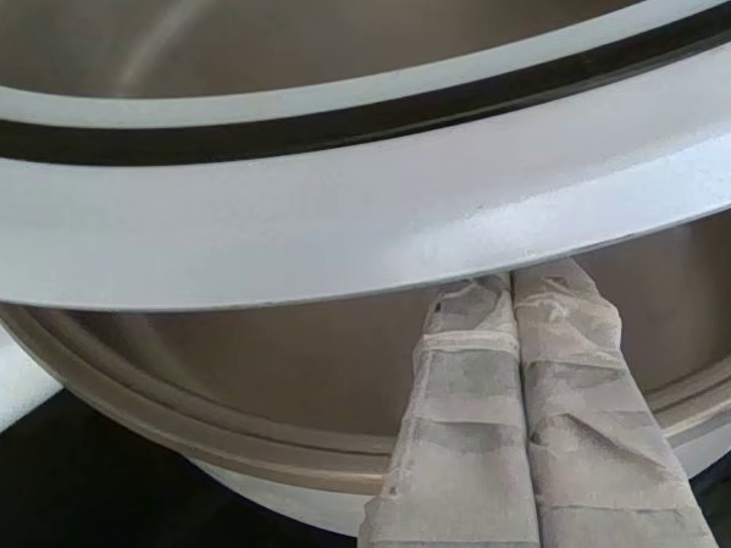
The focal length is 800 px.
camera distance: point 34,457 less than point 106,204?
no

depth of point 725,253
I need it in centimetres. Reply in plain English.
That's 25.0 cm.

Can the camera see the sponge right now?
no

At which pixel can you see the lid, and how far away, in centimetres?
415,188, 10.0 cm

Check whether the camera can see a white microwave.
no

